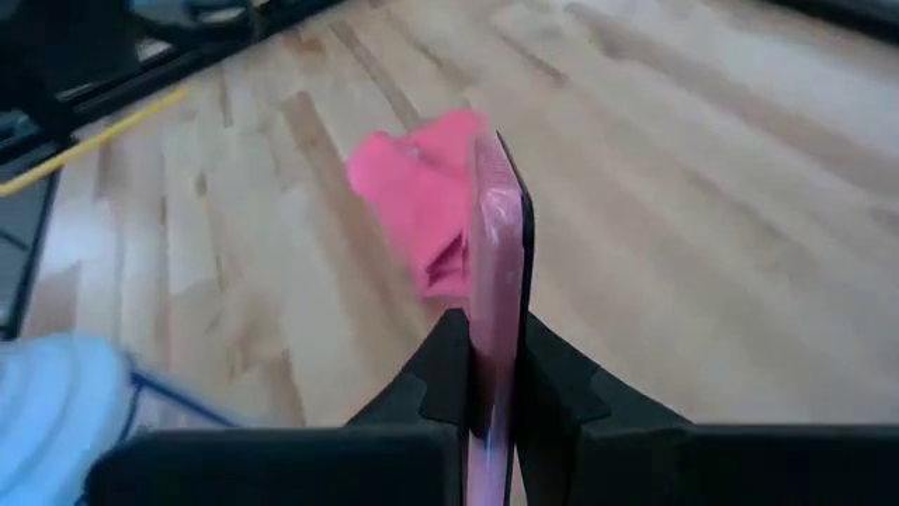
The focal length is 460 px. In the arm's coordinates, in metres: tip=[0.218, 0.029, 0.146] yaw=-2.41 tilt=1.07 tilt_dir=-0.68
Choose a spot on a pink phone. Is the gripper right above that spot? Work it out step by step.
Pink phone: at (495, 253)
Going straight down, the gripper lands at: (555, 482)
Gap right in the image: about 0.009 m, ignoring height (the point only appears left of the landing spot because of the viewpoint)
Gap up in the image: about -0.011 m, ignoring height (the point only appears above the landing spot because of the viewpoint)
Image right, in the arm's axes = (cos(yaw), sin(yaw)) = (cos(-2.41), sin(-2.41)) = (-0.744, -0.668)
Image up, in the arm's axes = (-sin(yaw), cos(yaw)) = (0.668, -0.744)
Move = gap right * image right + gap up * image up = 0.009 * (-0.744, -0.668) + (-0.011) * (0.668, -0.744) = (-0.014, 0.002) m
New position = tip + move = (0.218, 0.029) + (-0.014, 0.002) = (0.204, 0.031) m
Distance to move = sqrt((-0.014)^2 + 0.002^2) = 0.014 m
Lined up (within 0.02 m)? 0.014 < 0.02, so yes
